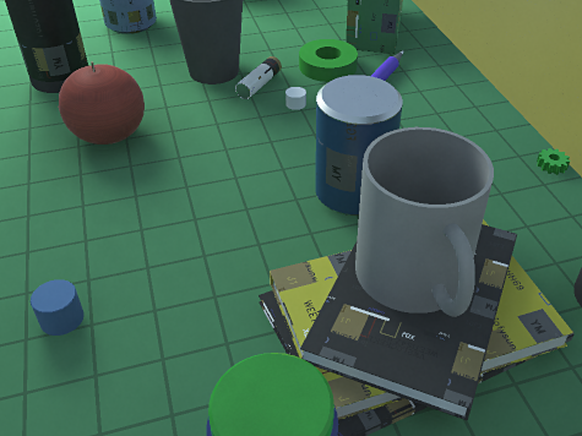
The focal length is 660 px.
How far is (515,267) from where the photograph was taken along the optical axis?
0.521m

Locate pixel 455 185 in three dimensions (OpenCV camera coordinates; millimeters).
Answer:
(122, -24, 480)

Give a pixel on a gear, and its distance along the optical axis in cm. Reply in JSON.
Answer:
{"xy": [553, 161], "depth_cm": 64.7}

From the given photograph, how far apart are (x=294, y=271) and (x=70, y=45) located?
0.406m

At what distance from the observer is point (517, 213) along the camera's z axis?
1.990 ft

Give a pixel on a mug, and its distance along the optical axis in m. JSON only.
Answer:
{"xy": [422, 234], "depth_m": 0.417}

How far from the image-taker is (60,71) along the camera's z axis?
751 millimetres

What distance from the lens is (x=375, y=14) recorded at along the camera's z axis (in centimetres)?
79.9

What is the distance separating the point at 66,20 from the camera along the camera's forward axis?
72.5 cm

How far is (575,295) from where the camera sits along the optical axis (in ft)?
1.743

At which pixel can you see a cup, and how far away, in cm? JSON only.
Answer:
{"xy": [208, 22], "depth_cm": 71.5}

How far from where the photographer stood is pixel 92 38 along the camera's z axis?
2.835 ft

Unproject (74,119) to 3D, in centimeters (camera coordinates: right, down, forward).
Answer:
(-21.0, -9.6, 64.8)

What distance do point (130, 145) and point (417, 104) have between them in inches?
12.62

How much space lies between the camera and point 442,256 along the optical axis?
43.2cm

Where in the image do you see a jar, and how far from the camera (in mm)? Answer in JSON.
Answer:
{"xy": [273, 430], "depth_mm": 325}

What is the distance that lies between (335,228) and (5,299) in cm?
28.0
